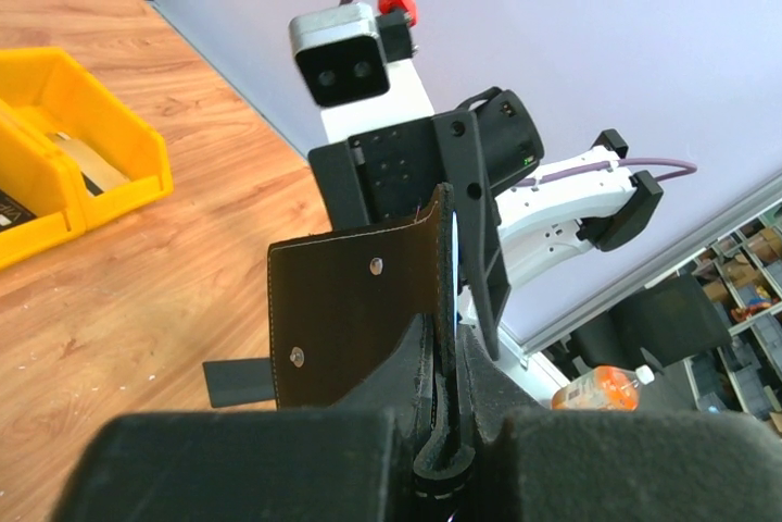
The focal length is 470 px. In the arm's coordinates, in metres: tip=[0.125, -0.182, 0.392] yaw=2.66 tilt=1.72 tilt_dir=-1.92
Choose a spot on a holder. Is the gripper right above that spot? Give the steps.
Holder: pixel (355, 315)
Where the gripper would land: below the image
Error right in the image ≈ -0.017 m
Error up in the image ≈ 0.016 m
Image right, in the arm's axes = (cos(yaw), sin(yaw)) = (cos(2.66), sin(2.66)) = (-0.886, 0.463)
Image up, in the arm's axes = (-sin(yaw), cos(yaw)) = (-0.463, -0.886)
Move = error right * image right + error up * image up = -0.017 * (-0.886, 0.463) + 0.016 * (-0.463, -0.886) = (0.008, -0.022) m
New position = tip + move = (0.125, -0.182) + (0.008, -0.022) = (0.133, -0.204) m
Distance to move = sqrt(0.008^2 + (-0.022)^2) = 0.023 m
Lined up (within 0.02 m)? 0.023 >= 0.02, so no
